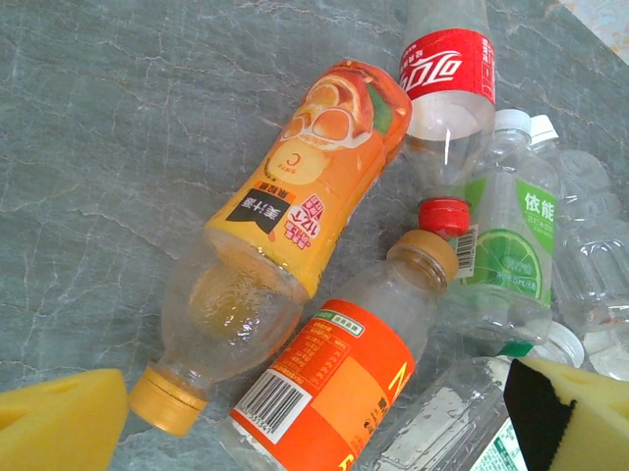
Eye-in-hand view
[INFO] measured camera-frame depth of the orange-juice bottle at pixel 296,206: 17 cm
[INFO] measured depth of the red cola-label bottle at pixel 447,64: 24 cm
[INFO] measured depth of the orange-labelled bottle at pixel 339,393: 17 cm
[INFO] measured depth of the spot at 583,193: 26 cm
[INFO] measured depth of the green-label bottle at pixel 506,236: 23 cm
